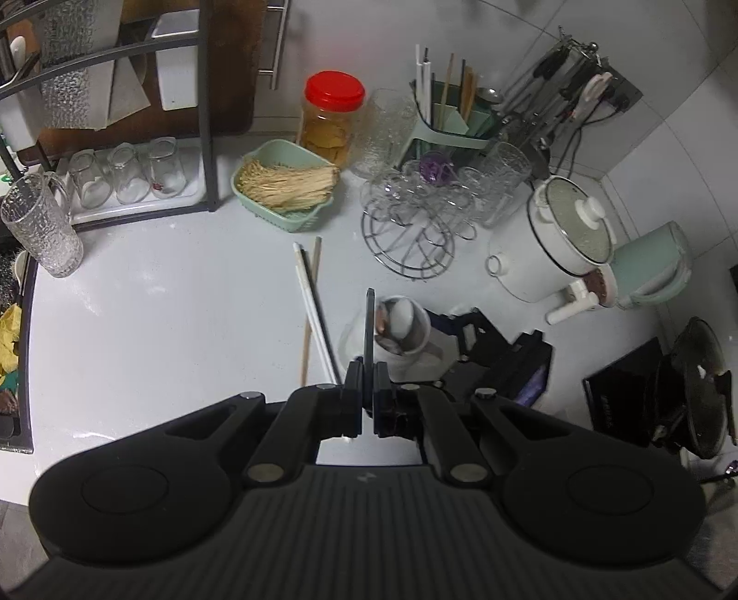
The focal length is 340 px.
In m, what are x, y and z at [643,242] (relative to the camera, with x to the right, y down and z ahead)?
(0.664, -0.117, 0.639)

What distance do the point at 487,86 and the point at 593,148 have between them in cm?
49.1

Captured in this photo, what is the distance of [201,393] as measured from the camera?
390 millimetres

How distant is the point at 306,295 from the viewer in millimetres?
483

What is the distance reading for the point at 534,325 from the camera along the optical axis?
60.5 centimetres

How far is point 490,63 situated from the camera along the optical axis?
1.675ft

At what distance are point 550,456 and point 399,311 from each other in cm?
31.4

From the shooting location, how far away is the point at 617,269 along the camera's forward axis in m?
0.70

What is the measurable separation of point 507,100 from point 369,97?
0.28 metres

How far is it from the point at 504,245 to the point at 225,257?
0.46 meters

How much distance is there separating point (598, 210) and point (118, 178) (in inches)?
29.22

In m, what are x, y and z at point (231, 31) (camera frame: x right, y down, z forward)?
(-0.176, -0.333, 0.328)

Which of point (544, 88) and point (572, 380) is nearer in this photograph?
point (544, 88)

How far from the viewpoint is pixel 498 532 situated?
0.04m

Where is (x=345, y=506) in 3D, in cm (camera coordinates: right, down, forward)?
(-0.4, 3.7, 5.1)

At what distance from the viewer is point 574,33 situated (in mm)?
432

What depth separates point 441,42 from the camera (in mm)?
459

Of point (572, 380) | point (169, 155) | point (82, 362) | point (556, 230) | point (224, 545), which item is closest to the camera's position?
point (224, 545)

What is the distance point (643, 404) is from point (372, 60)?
36.09 inches

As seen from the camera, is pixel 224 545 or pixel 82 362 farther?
pixel 82 362

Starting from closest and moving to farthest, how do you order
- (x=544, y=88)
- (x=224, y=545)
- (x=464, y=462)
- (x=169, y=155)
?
(x=224, y=545) < (x=464, y=462) < (x=169, y=155) < (x=544, y=88)

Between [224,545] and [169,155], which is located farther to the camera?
[169,155]

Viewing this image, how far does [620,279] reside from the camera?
2.262ft
